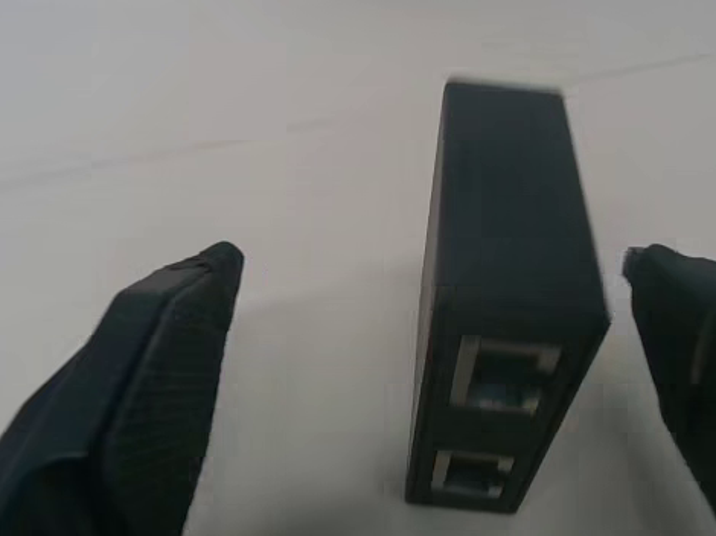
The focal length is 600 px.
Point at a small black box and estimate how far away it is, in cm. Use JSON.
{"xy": [514, 311], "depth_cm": 7.0}
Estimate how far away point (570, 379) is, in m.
0.074
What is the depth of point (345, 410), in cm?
10.5
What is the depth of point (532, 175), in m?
0.087
